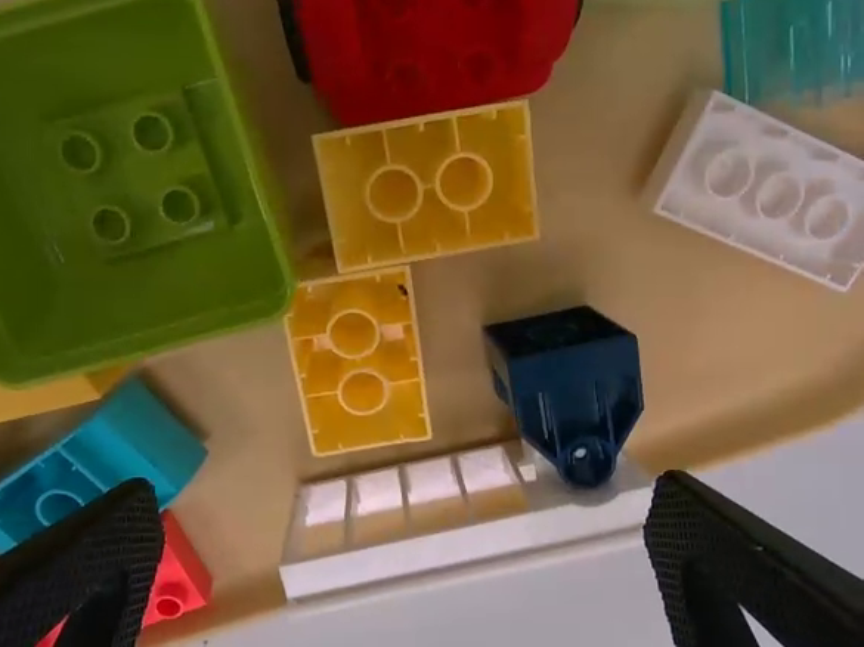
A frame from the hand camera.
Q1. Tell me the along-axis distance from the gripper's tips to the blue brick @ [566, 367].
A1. 2 inches

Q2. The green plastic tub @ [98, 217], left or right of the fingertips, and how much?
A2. left 3 inches

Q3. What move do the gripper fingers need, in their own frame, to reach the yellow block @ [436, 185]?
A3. right 0 inches, up 1 inch, forward 2 inches

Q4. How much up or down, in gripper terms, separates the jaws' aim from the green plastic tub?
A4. up 1 inch

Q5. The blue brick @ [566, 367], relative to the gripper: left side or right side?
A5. right

